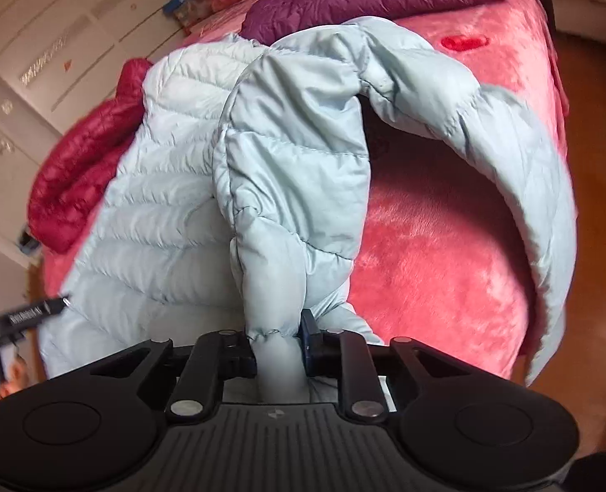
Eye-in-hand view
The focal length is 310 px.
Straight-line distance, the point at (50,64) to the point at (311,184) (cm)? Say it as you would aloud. Two hundred sixty centimetres.
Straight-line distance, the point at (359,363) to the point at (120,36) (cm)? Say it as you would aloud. Two hundred seventy-eight centimetres.
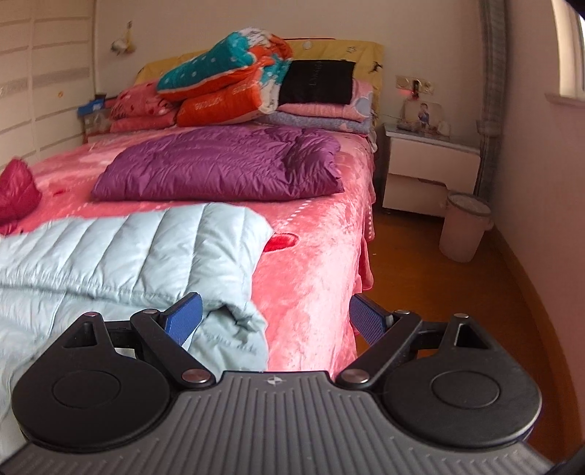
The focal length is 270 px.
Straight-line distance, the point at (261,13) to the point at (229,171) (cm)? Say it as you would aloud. One hundred sixty-five centimetres.
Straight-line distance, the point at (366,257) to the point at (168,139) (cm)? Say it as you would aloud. Fifty-four centimetres.
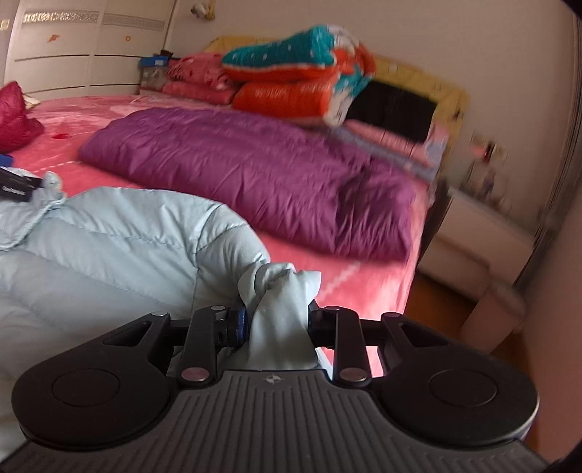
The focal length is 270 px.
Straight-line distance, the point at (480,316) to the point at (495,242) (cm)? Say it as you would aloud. Thirty-two centimetres.
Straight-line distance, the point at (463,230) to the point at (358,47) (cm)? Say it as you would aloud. Ninety-four centimetres.
